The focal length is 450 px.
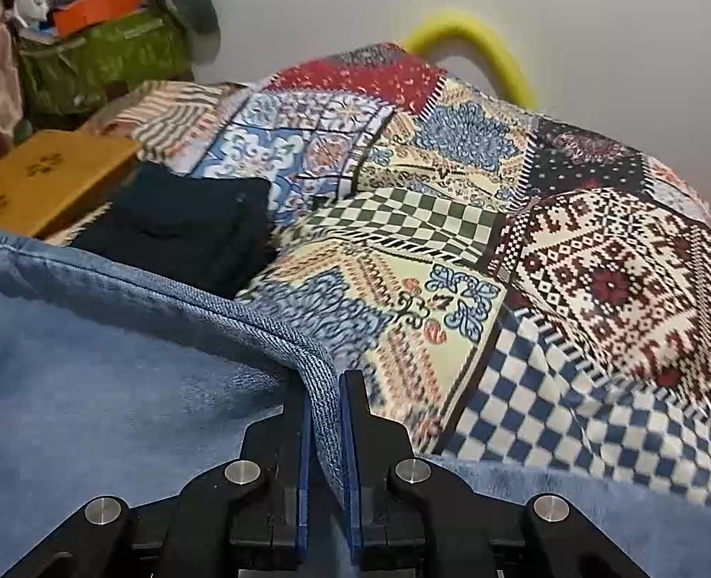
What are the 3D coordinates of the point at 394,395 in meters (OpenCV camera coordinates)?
(0.024, 0.064, 0.262)

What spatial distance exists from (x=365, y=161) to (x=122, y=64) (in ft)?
3.95

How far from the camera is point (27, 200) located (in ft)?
1.83

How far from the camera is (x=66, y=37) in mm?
1046

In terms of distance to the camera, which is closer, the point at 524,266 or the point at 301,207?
the point at 524,266

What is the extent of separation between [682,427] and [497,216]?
23.4 cm

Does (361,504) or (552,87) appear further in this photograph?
(552,87)

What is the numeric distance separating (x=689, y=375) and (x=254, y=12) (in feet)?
5.12

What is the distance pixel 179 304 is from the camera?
15.9 cm

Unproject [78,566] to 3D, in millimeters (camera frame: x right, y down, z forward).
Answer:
(-40, 42, 48)

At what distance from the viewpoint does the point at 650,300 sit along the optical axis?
0.29 meters

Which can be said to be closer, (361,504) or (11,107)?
(361,504)

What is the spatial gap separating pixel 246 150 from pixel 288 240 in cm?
19.7

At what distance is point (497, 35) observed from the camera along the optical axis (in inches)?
42.96

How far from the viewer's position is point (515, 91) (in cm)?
116.3

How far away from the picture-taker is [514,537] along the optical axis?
0.210 ft

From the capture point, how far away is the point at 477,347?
278 millimetres

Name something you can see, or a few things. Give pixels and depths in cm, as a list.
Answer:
- patchwork quilt-covered bed (583, 260): 34.4 cm
